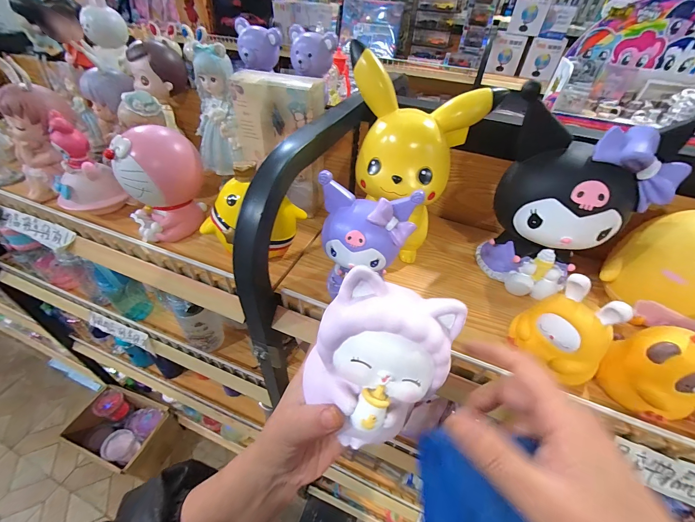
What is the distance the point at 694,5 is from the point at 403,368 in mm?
1680

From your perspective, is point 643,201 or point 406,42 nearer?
point 643,201

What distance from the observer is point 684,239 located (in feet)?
1.07

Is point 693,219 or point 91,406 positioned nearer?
point 693,219

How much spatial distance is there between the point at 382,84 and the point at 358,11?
1.46 meters

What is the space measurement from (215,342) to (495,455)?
597 millimetres

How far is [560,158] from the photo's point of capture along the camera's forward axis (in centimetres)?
32.5

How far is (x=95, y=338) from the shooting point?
0.92 meters

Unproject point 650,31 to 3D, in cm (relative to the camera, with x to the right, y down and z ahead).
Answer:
(110.0, -83.2, 107.3)

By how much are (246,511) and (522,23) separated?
183.2 cm

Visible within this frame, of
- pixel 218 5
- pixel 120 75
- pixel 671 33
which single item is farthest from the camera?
pixel 218 5

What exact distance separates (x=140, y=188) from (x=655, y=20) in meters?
1.70

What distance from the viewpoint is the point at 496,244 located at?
1.422 ft

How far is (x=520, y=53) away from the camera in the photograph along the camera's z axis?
1361 millimetres

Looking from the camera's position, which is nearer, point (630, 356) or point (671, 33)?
point (630, 356)

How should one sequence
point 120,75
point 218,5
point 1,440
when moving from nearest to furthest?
1. point 120,75
2. point 1,440
3. point 218,5

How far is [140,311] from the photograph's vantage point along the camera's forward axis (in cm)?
70.8

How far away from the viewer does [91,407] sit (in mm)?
1108

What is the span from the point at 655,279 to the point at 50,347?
6.461ft

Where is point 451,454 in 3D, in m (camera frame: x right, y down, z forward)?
(0.061, 0.114, 0.175)

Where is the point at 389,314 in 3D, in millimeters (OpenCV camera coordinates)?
(27, 35, 190)

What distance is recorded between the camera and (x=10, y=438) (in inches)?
46.15

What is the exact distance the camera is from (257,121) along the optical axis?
0.42 meters
